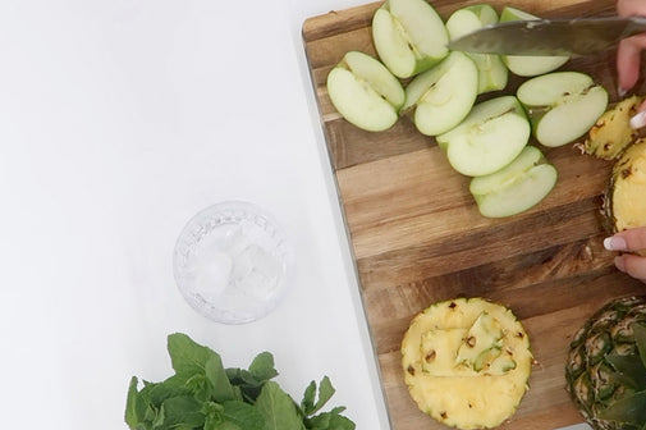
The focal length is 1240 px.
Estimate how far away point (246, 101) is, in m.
1.020
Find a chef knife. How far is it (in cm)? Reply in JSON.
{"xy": [563, 35], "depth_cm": 91.4}
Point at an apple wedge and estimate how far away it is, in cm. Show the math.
Location: (562, 105)
Edge pixels: (527, 110), (608, 99)
Span in the image = sqrt((608 - 527)^2 + (110 - 99)^2) = 82 px
Actual span ≈ 6.3 cm
Distance from the camera = focal length * actual span / span in the image = 1240 * 6.3 / 82 = 95.3 cm
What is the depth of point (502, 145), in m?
0.961
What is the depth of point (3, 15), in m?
1.025
